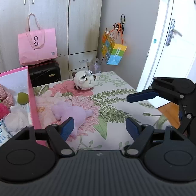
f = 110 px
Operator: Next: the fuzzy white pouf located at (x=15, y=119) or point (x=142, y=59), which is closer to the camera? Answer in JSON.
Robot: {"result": "fuzzy white pouf located at (x=15, y=119)"}
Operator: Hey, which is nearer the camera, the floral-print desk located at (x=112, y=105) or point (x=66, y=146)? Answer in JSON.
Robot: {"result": "point (x=66, y=146)"}
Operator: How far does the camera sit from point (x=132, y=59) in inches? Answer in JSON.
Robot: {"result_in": 30.7}
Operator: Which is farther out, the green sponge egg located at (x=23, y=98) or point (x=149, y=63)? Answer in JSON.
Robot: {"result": "point (x=149, y=63)"}
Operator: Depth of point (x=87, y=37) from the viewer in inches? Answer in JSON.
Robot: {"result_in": 39.8}
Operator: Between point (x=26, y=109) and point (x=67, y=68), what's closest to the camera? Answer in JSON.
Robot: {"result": "point (x=26, y=109)"}
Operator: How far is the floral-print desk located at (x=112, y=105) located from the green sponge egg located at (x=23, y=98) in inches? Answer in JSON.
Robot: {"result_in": 12.0}
